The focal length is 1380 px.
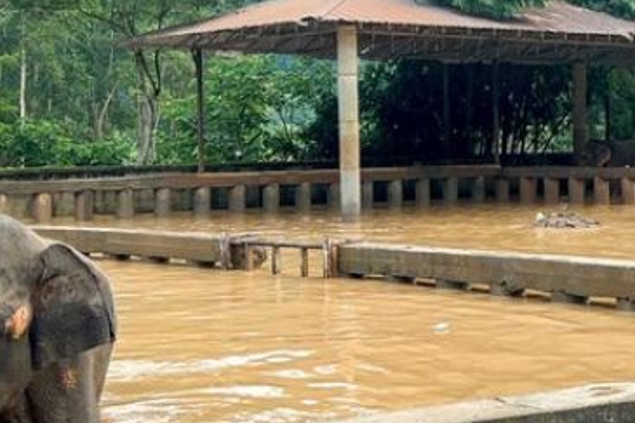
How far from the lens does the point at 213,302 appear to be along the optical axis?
1269 cm

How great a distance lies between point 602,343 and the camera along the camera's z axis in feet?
31.6

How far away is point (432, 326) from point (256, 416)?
136 inches

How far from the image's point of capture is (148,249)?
637 inches

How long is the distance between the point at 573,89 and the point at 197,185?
31.8 feet

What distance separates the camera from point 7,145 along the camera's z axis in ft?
97.2

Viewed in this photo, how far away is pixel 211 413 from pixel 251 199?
68.3 ft

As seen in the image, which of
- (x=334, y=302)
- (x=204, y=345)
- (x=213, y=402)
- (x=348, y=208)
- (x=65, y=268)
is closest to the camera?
(x=65, y=268)

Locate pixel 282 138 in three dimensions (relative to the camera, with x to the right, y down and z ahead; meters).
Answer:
(-0.81, -1.70, 32.28)

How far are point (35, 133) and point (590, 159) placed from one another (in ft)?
39.6

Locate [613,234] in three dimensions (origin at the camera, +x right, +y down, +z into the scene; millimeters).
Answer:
(4198, 320, 19487)

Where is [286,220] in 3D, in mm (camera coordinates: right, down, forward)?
(-570, 159, 25202)

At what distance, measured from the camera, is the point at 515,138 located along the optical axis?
111ft

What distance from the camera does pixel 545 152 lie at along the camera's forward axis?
33.4 metres

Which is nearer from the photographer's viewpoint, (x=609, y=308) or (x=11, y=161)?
(x=609, y=308)

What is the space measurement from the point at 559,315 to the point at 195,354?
10.1 feet

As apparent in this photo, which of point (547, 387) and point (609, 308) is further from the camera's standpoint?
point (609, 308)

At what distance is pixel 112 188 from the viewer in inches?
1043

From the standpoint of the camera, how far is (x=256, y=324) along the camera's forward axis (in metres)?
11.1

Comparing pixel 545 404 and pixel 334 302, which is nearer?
pixel 545 404

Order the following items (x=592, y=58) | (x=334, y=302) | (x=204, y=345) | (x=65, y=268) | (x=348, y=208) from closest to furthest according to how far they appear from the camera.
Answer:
(x=65, y=268), (x=204, y=345), (x=334, y=302), (x=348, y=208), (x=592, y=58)

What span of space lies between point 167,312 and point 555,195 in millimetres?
17354

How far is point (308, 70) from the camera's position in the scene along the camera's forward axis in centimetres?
3382
